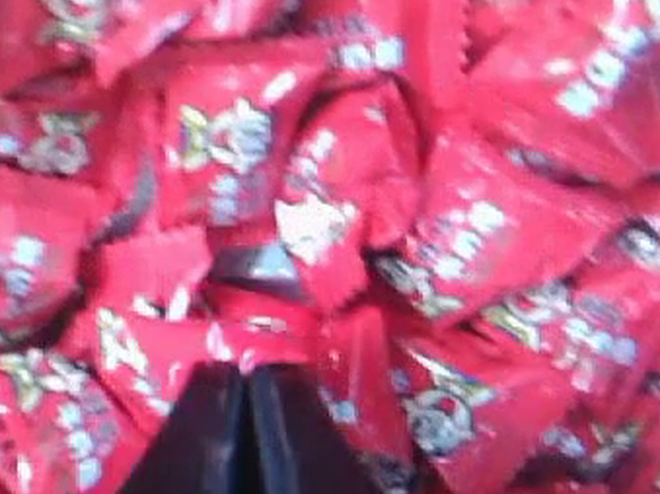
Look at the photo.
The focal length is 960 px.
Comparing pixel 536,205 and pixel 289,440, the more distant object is pixel 536,205.
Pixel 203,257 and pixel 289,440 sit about 5.9cm from each other.
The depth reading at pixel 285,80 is 13.9cm.
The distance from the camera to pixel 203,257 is 15.0cm.
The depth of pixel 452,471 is 16.9cm.
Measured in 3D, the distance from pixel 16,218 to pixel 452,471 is 8.4cm.
